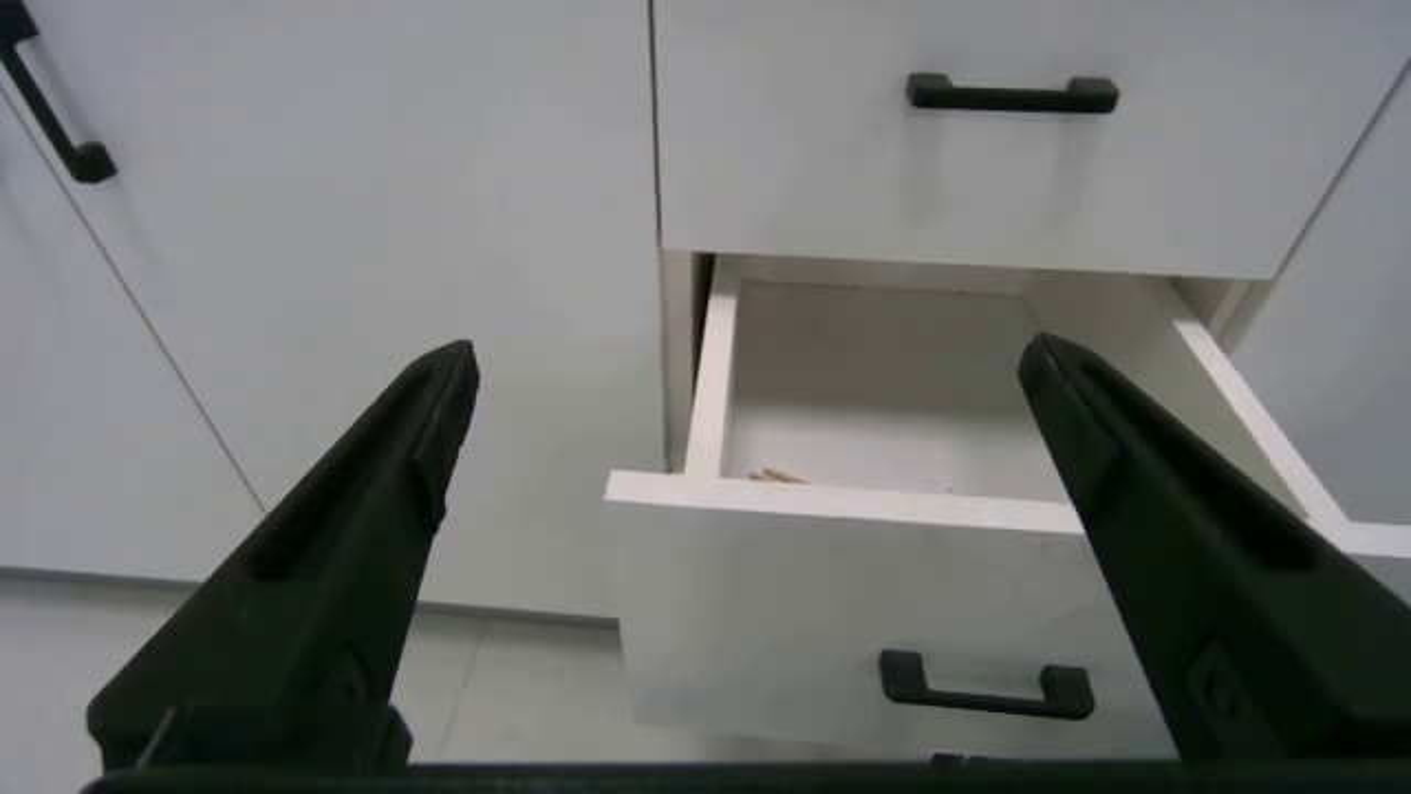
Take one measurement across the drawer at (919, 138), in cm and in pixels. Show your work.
Physical size ≈ 36.9 cm
Endpoints: (660, 138), (1356, 138)
Size in pixels = 1356 - 660 = 696 px
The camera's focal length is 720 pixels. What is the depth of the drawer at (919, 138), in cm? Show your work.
Distance from the camera = focal length × physical size / size in pixels = 720 × 36.9 / 696 = 38.2 cm
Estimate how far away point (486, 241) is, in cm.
44.5
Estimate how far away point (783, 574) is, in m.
0.303
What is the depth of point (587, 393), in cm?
51.5
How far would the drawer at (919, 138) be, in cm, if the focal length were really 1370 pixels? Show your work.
Distance from the camera = focal length × physical size / size in pixels = 1370 × 36.9 / 696 = 72.6 cm
